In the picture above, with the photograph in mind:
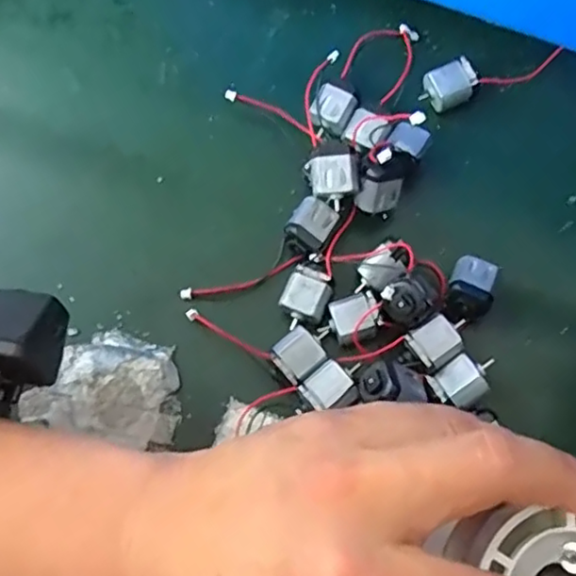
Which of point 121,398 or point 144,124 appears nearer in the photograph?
point 121,398

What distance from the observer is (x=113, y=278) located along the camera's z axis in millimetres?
293

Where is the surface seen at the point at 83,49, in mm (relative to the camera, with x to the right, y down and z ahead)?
(-106, -124, 329)

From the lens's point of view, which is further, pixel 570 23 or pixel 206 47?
pixel 206 47

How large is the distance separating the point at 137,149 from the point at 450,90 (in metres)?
0.153

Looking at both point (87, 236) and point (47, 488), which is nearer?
point (47, 488)

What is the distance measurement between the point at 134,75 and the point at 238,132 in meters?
0.065

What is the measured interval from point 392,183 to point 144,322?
0.125m

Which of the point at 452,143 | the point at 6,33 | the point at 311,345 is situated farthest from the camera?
the point at 6,33

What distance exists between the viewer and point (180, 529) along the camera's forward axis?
0.585ft

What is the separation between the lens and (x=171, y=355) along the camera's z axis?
27.8cm

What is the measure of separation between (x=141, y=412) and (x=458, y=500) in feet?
0.506

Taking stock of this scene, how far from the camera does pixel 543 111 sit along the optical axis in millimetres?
304

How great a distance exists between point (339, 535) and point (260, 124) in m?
0.208

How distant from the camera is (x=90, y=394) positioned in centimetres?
27.4

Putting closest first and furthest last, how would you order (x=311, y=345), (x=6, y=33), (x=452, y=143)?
(x=311, y=345) < (x=452, y=143) < (x=6, y=33)

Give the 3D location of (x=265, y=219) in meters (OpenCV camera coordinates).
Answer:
(-0.010, -0.032, 0.294)

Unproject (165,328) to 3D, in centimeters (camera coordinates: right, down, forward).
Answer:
(-5.4, 1.8, 28.1)

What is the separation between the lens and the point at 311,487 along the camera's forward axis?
0.160 m

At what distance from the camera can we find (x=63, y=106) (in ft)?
1.049

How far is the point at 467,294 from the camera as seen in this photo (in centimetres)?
25.9

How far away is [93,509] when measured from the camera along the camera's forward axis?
0.185 m
